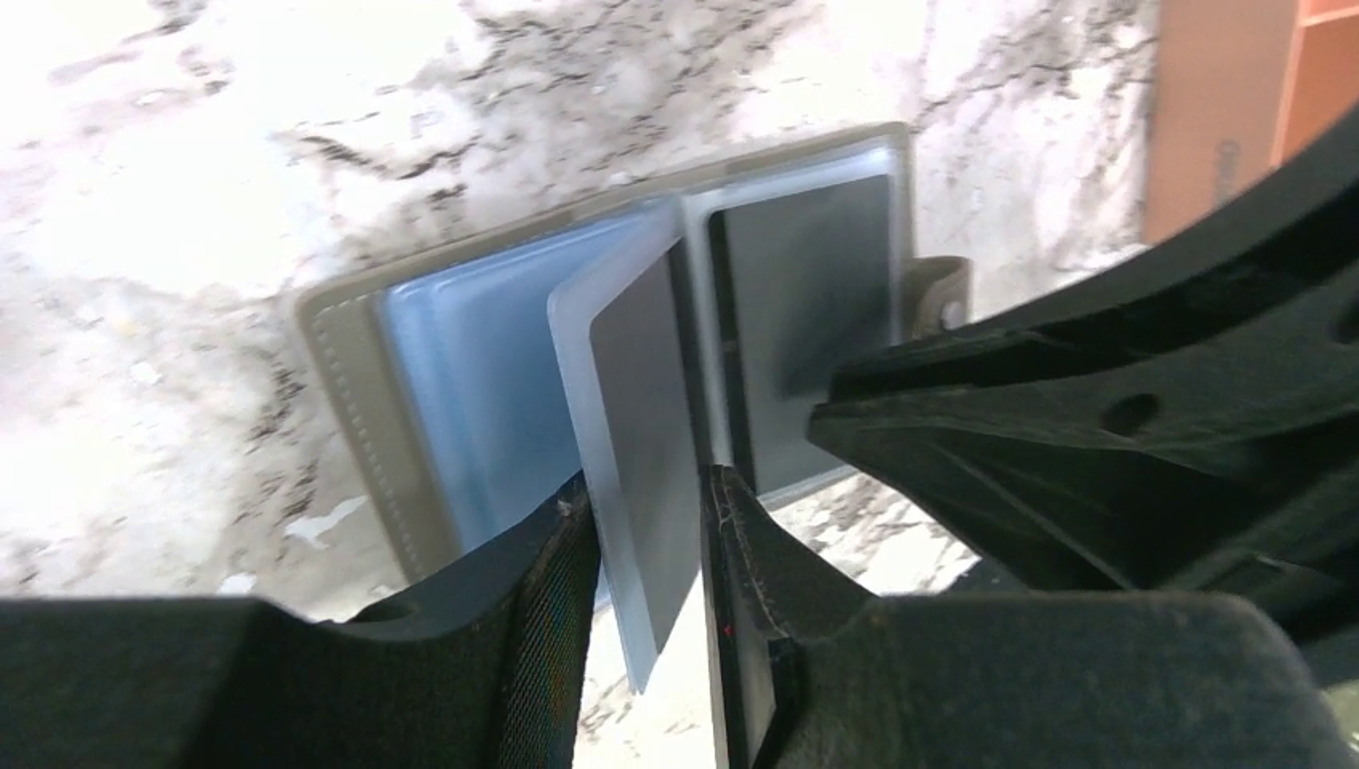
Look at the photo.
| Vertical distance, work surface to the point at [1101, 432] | 9.8 centimeters |
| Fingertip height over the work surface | 3.5 centimeters |
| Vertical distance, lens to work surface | 14.9 centimeters |
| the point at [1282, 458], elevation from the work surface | 11.8 centimeters |
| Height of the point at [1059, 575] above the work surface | 8.6 centimeters |
